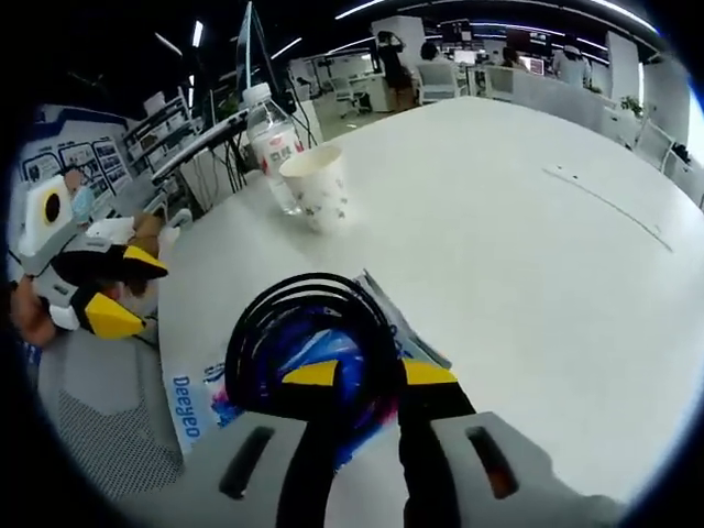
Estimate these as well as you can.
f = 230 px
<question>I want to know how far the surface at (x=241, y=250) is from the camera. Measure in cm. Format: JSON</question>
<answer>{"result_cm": 27.1}</answer>
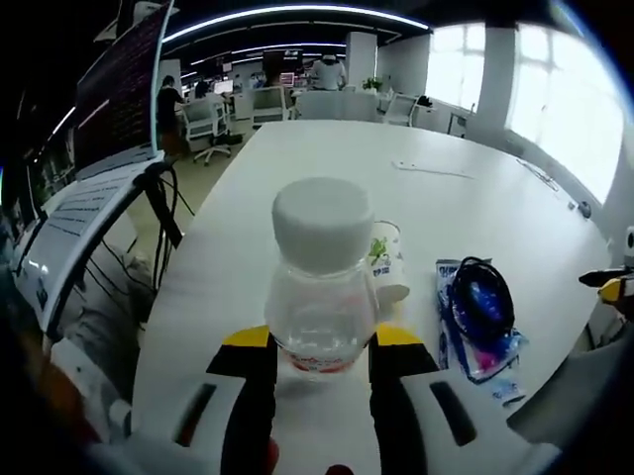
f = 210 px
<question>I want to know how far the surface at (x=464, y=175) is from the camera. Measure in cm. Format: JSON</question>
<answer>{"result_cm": 52.8}</answer>
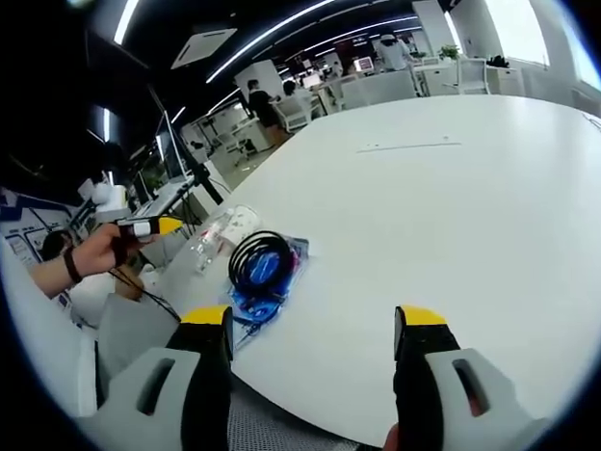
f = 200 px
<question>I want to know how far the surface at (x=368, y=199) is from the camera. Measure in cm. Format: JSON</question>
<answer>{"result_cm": 35.6}</answer>
